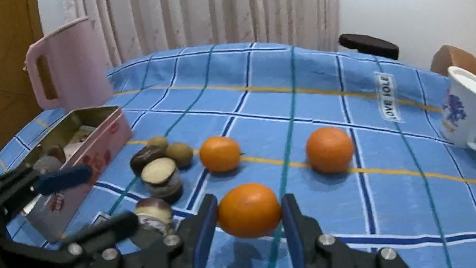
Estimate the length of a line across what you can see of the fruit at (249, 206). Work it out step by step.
True size ~ 3.2 cm
Edges: (249, 183), (249, 238)
Size in pixels = 238 - 183 = 55 px
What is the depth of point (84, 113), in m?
0.282
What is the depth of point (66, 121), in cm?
26.6
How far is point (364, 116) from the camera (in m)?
0.261
